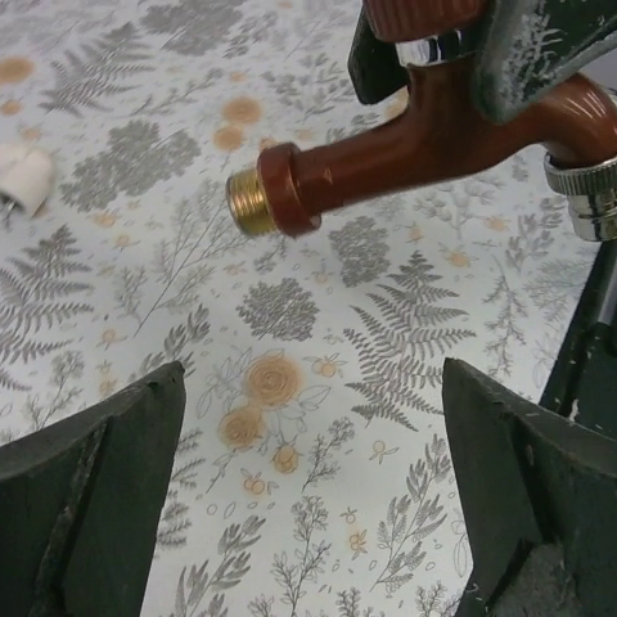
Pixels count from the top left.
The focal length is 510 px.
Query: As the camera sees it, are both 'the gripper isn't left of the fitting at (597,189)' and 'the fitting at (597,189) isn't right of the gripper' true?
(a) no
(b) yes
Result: a
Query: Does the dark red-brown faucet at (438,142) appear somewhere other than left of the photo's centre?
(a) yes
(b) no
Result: a
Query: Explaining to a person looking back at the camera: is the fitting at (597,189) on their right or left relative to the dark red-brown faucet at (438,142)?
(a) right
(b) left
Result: b
